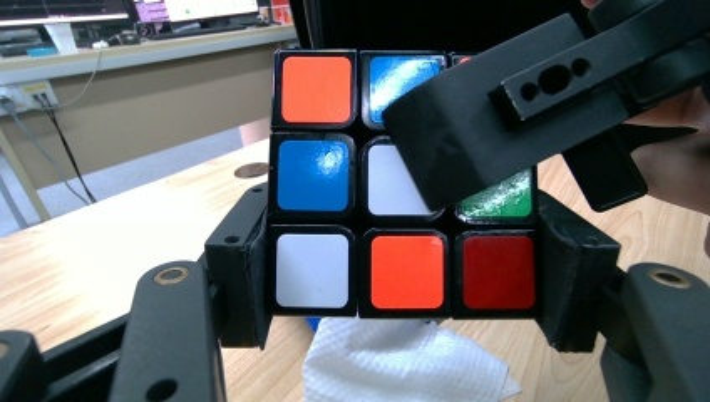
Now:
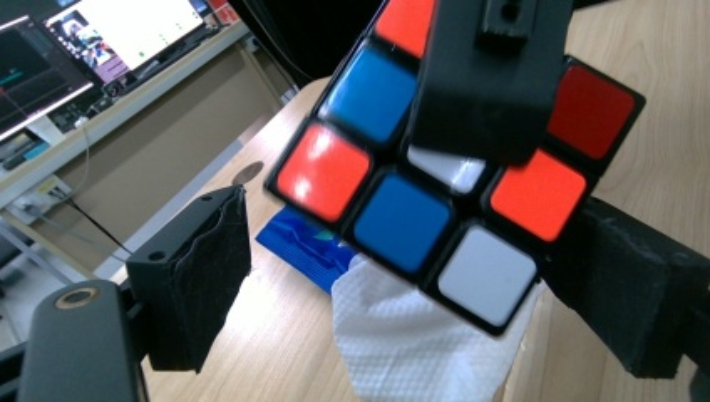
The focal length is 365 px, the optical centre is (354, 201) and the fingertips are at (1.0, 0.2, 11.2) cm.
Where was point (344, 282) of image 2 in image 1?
[337, 320]
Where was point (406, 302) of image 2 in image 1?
[384, 360]
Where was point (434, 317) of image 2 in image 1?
[403, 384]
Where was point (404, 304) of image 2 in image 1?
[382, 361]
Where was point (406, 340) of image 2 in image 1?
[369, 395]
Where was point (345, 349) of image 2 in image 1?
[310, 382]
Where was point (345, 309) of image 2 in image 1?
[328, 344]
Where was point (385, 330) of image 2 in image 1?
[355, 379]
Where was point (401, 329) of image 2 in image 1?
[369, 383]
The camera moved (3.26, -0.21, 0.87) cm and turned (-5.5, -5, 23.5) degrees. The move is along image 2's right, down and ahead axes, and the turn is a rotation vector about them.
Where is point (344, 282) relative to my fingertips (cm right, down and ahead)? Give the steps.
Match in image 1: (337, 320)
Lens distortion: small
Corrected for the turn = (337, 320) rotated by (5.5, 5, -23.5) degrees = (409, 274)
Shift in x = 409 - 344 = 65 px
Pixels from centre = 409 - 354 = 55 px
Depth = (focal length * move right - pixels from centre * move ahead) / shift = (365 * 3.26 - 55 * 0.87) / 65 = (1189.9 - 47.85) / 65 = 1142.05 / 65 = 17.6 cm
Right of the camera = (x - centre x) * depth / focal length = (344 - 354) * 17.6 / 365 = -0.5 cm
Down from the camera = (y - centre y) * depth / focal length = (282 - 201) * 17.6 / 365 = 3.9 cm
From the fingertips = (right, down, depth) - fingertips = (-0.5, 3.9, 17.6) - (1.0, 0.2, 11.2) = (-1.5, 3.7, 6.4) cm
Between the fingers? no
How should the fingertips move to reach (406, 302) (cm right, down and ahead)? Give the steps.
Match in image 1: (384, 360)
Lens distortion: small
Corrected for the turn = (384, 360) rotated by (5.5, 5, -23.5) degrees = (467, 292)
Shift in x = 467 - 406 = 61 px
Pixels from centre = 467 - 354 = 113 px
Depth = (focal length * move right - pixels from centre * move ahead) / shift = (365 * 3.26 - 113 * 0.87) / 61 = (1189.9 - 98.31) / 61 = 1091.59 / 61 = 17.9 cm
Right of the camera = (x - centre x) * depth / focal length = (406 - 354) * 17.9 / 365 = 2.6 cm
Down from the camera = (y - centre y) * depth / focal length = (302 - 201) * 17.9 / 365 = 5.0 cm
From the fingertips = (right, down, depth) - fingertips = (2.6, 5.0, 17.9) - (1.0, 0.2, 11.2) = (1.6, 4.8, 6.7) cm
Between the fingers? no
